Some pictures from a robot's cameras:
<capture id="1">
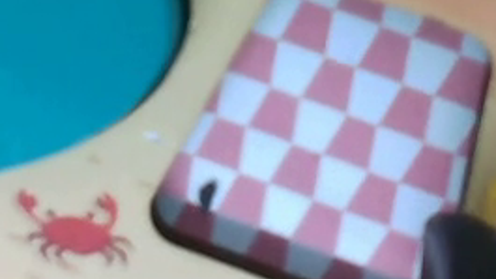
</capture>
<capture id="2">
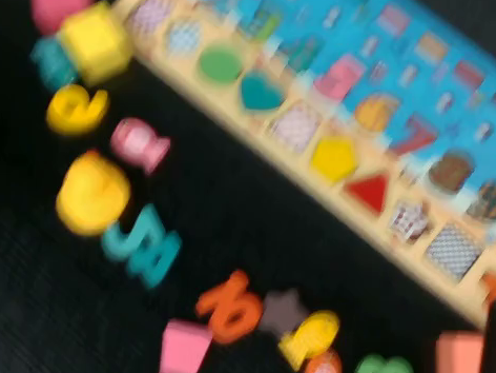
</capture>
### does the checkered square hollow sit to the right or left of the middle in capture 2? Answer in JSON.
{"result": "right"}

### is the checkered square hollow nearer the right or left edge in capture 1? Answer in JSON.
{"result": "right"}

